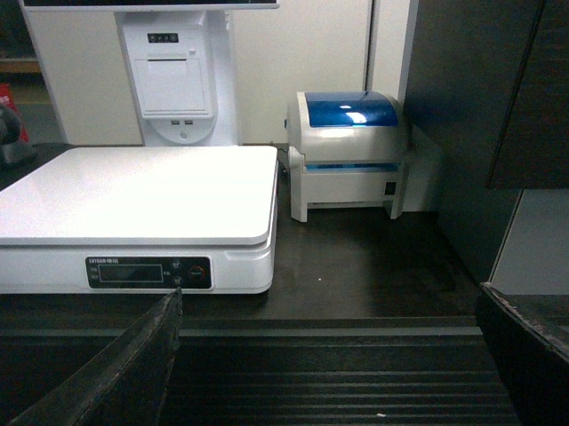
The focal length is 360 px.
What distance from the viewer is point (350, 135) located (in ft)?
1.60

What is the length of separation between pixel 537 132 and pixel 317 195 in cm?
29.9

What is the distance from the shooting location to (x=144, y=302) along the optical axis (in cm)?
38.7

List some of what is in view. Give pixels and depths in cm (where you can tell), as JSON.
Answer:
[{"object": "white-and-blue printer", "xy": [347, 151], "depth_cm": 49.3}, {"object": "black checkout counter", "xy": [356, 267], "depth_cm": 45.2}, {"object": "white scale", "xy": [141, 187]}, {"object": "dark wall panel", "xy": [480, 107], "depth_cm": 29.6}]

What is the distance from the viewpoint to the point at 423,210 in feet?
1.85

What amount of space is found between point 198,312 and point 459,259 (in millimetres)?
327

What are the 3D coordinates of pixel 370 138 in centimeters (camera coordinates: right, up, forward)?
(10.8, 11.4, 48.9)

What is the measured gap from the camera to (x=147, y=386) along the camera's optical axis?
80 millimetres

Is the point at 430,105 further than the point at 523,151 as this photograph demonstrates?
Yes

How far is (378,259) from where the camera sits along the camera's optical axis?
1.530 feet

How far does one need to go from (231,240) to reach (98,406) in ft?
0.97

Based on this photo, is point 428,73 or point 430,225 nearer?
point 428,73

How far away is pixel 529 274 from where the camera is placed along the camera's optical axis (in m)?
0.38

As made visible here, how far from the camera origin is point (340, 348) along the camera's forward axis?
0.40 metres

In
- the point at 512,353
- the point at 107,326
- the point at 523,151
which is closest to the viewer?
the point at 512,353

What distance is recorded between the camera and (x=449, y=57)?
1.168 feet

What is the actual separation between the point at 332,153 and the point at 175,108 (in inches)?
11.46

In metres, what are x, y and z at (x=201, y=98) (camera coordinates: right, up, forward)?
(-0.149, 0.205, 0.598)
